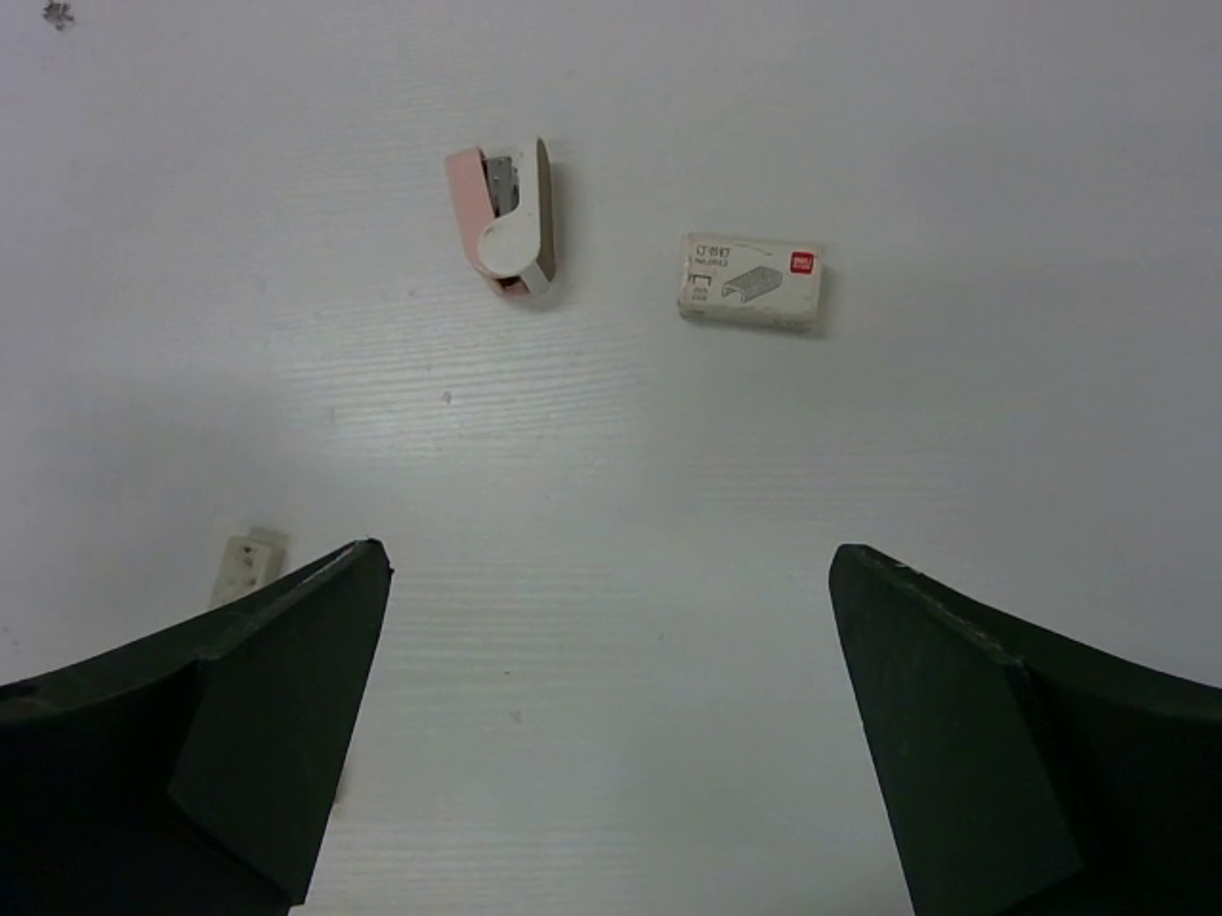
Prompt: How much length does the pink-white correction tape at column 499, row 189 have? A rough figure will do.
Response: 6 cm.

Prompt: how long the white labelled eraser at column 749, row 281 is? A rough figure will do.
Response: 5 cm.

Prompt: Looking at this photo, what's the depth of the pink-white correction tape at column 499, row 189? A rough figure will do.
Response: 30 cm.

